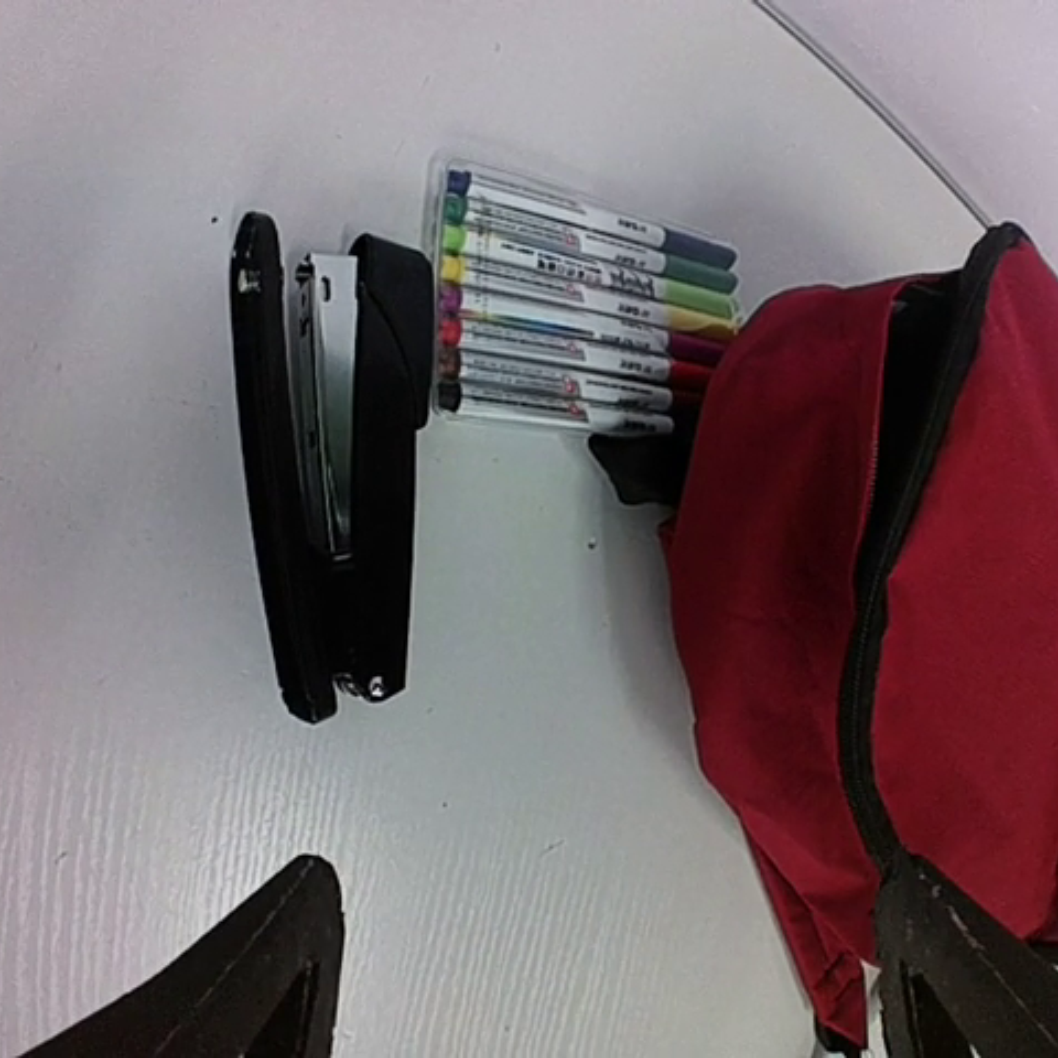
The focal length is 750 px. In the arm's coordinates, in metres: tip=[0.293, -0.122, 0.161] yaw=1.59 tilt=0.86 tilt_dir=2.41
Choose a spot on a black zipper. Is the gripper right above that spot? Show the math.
Black zipper: at (884, 534)
Going straight down, the gripper lands at: (309, 735)
Gap right in the image ≈ 0.116 m
Gap up in the image ≈ 0.061 m
Image right, in the arm's axes = (cos(yaw), sin(yaw)) = (cos(1.59), sin(1.59)) = (-0.019, 1.000)
Image up, in the arm's axes = (-sin(yaw), cos(yaw)) = (-1.000, -0.019)
Move = gap right * image right + gap up * image up = 0.116 * (-0.019, 1.000) + 0.061 * (-1.000, -0.019) = (-0.063, 0.115) m
Target = tip + move = (0.293, -0.122) + (-0.063, 0.115) = (0.230, -0.007) m
Distance to move = sqrt((-0.063)^2 + 0.115^2) = 0.131 m
Lined up (within 0.02 m)? 0.131 >= 0.02, so no
